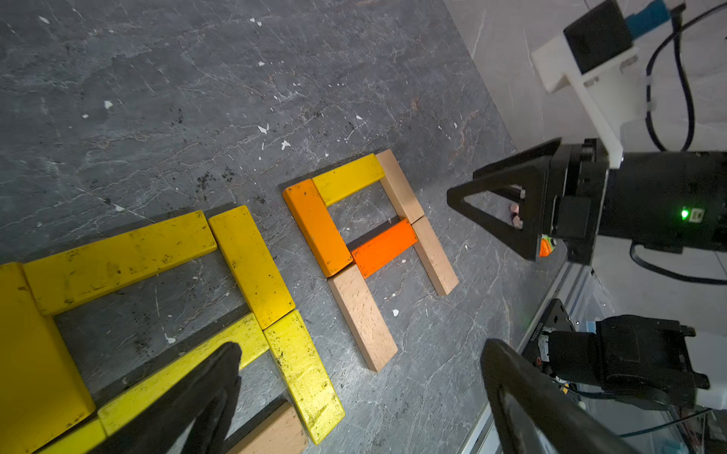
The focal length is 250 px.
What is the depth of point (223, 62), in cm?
25.1
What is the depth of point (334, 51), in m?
0.34
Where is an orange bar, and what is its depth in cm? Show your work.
Position in the image: (379, 251)
Edges: (377, 235), (392, 259)
Size in the image = sqrt((392 - 377)^2 + (259 - 235)^2) = 28 px
Actual size: about 2.9 cm
Distance from the camera = focal length * actual size / size in the image = 250 * 2.9 / 28 = 25.9 cm
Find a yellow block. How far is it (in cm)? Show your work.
Position in the image: (294, 350)
Edges: (279, 320), (330, 431)
Size in the image = sqrt((330 - 279)^2 + (431 - 320)^2) = 122 px
Actual size: about 9.0 cm
Distance from the camera = focal length * actual size / size in the image = 250 * 9.0 / 122 = 18.4 cm
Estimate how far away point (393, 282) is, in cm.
28.3
